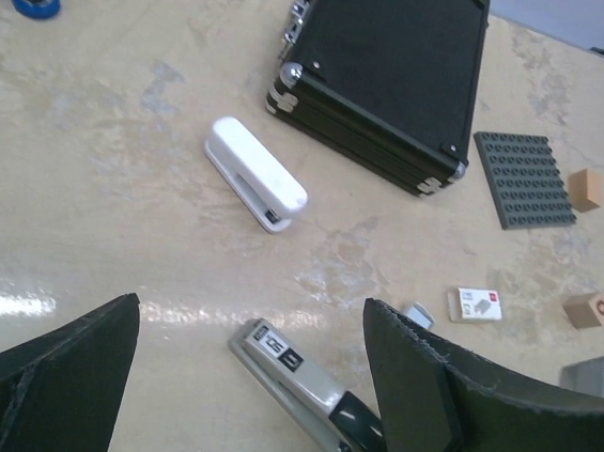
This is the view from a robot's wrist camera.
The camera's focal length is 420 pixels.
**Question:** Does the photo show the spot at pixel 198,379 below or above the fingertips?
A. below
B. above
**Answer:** A. below

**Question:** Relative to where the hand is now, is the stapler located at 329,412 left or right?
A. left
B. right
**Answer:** B. right

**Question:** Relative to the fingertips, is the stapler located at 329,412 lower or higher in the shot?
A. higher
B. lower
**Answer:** B. lower

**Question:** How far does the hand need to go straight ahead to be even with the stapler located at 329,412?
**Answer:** 0.022 meters

